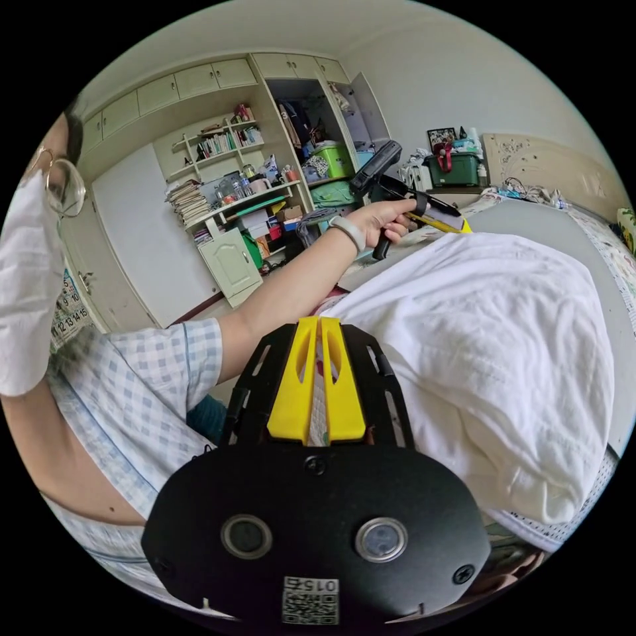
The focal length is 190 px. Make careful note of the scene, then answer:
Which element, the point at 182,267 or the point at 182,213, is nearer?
the point at 182,213

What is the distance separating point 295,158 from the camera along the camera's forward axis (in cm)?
176.6

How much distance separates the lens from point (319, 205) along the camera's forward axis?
7.510ft

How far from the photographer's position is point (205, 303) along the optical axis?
100.44 inches

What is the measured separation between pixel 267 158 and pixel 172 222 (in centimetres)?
164.3

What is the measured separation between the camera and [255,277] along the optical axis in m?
2.205

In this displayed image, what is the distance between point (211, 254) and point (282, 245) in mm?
1095

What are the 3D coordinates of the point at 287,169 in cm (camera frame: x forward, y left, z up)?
(190.6, 35.4, 196.9)

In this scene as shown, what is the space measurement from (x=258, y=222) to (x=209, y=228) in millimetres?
709

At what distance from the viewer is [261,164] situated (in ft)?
7.119

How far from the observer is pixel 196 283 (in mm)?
2392

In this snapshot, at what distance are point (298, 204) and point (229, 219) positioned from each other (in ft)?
3.122

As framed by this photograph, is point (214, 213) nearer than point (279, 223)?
Yes

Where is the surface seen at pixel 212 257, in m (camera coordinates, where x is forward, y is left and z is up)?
(1.825, 1.143, 0.730)

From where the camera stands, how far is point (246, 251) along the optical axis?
6.537 feet

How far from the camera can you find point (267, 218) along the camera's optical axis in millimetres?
2319

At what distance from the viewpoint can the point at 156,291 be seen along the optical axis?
2.051 m

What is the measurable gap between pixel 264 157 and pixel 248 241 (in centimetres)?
151.8

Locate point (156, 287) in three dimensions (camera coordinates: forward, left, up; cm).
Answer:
(204.0, 224.6, 50.3)

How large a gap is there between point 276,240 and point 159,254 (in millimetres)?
1703
